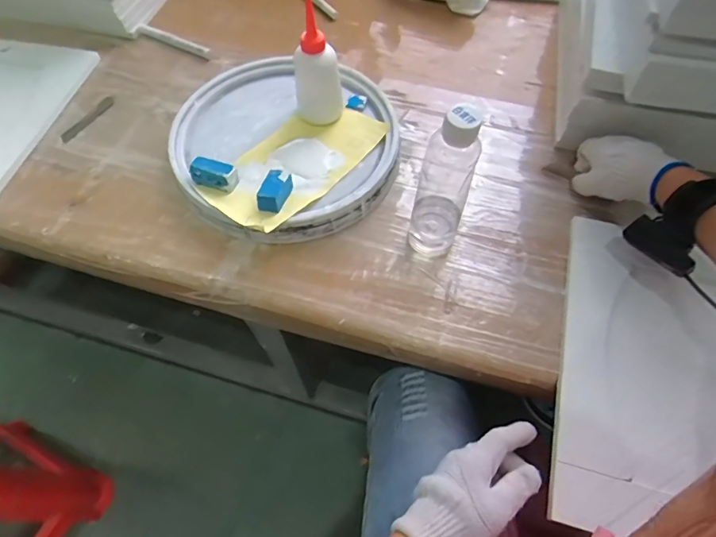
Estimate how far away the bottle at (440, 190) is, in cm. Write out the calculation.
Endpoints: (470, 104), (423, 255)
True span ≈ 16.3 cm
Span in the image = √((470 - 423)² + (255 - 104)²) = 158 px
Focal length ≈ 450 px
Depth = focal length · true span / span in the image = 450 · 16.3 / 158 = 46.4 cm
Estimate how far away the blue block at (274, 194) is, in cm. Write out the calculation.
Endpoints: (283, 170), (260, 211)
True span ≈ 5.5 cm
Span in the image = √((283 - 260)² + (211 - 170)²) = 47 px
Depth = focal length · true span / span in the image = 450 · 5.5 / 47 = 52.7 cm
